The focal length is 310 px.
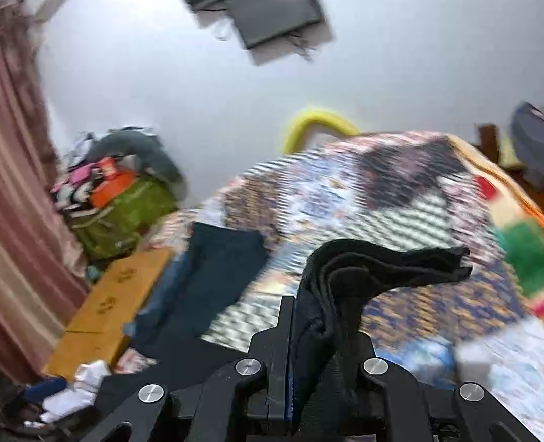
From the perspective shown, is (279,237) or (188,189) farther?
(188,189)

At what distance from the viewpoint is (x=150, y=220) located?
172.2 centimetres

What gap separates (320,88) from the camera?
143.3 cm

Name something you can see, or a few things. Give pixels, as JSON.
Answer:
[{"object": "pants", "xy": [345, 280]}]

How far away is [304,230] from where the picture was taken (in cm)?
71.1

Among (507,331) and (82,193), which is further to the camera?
(82,193)

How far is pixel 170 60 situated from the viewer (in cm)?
148.8

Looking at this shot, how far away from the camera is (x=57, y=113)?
71.41 inches

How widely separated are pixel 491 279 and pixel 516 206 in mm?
150

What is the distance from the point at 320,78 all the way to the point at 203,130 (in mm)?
714

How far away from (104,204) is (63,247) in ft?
1.627

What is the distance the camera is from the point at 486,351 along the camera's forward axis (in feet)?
0.808

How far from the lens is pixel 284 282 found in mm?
491

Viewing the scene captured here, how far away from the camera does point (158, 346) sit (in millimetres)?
557

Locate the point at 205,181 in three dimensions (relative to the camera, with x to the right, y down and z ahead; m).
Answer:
(-0.417, -0.245, 1.891)

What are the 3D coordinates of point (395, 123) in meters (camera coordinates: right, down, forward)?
(0.620, -0.505, 1.442)

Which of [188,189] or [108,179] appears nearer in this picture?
[108,179]

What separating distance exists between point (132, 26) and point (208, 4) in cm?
52.1
